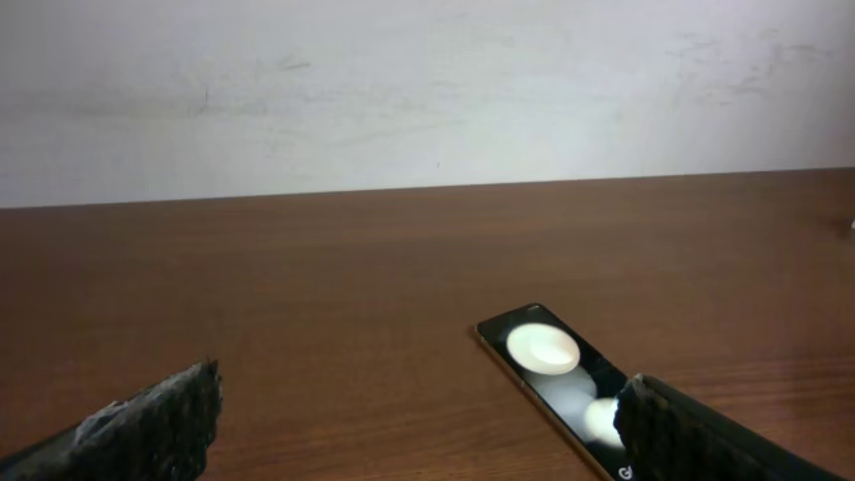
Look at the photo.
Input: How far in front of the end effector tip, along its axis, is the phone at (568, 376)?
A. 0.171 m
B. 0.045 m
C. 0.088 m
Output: A.
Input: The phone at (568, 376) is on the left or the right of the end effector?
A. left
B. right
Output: B.
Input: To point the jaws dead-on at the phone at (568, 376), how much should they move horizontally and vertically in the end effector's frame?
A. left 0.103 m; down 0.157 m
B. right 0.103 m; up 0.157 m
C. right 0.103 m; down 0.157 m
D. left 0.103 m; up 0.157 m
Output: C.
